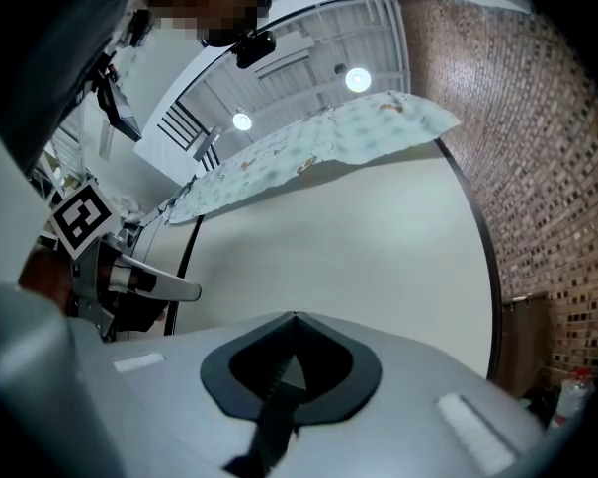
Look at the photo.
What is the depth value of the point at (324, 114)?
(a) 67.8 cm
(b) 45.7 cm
(b)
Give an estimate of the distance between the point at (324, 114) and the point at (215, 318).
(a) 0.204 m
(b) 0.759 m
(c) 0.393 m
(b)
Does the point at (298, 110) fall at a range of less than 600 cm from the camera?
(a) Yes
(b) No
(a)
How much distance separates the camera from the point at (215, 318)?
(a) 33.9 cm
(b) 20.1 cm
(a)
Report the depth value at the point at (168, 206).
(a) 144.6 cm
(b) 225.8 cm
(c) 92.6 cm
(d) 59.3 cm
(c)
